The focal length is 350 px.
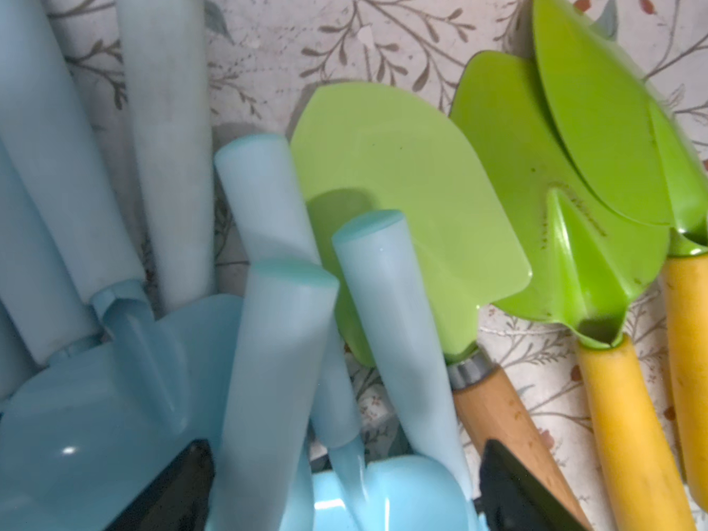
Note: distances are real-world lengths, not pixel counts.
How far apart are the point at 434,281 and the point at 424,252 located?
0.034 ft

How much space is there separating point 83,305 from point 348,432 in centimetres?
9.5

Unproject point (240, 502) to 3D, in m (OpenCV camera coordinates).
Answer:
(-0.027, 0.053, 0.086)

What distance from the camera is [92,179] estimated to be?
0.356 ft

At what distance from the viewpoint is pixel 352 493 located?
12.8cm

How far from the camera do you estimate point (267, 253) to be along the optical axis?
0.353 ft

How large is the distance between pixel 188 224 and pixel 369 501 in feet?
0.357

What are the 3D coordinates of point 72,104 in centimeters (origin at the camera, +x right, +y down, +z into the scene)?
(-9.0, -4.8, 10.9)

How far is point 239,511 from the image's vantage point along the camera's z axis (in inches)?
3.39

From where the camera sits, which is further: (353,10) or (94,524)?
(353,10)

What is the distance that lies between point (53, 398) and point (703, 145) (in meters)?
0.263

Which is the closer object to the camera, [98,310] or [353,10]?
[98,310]

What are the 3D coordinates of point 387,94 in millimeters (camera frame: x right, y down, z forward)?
(12, -57, 125)

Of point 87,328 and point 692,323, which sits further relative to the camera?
point 692,323

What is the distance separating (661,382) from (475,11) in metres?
0.170

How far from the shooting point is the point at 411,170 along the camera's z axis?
0.413 ft

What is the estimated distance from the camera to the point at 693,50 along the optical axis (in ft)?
0.528

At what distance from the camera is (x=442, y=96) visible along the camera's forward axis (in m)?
0.144

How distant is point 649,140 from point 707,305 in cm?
6.0

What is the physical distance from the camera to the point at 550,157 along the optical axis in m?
0.126

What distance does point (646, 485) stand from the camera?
131 millimetres

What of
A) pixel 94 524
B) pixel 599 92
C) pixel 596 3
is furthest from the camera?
pixel 596 3

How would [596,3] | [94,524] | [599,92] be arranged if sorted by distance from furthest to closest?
[596,3] > [599,92] > [94,524]
